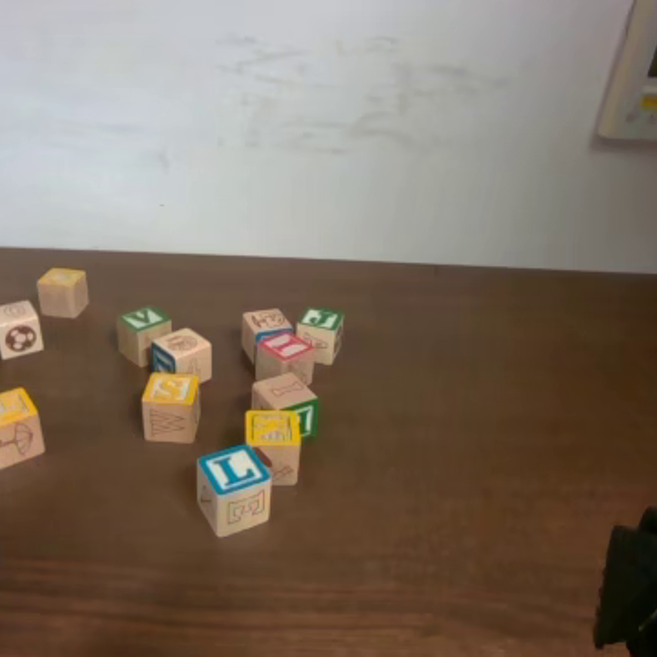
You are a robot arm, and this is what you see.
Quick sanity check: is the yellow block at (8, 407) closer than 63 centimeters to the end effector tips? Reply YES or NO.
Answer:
YES
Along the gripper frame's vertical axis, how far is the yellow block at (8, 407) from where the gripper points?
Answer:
down 11.2 centimeters
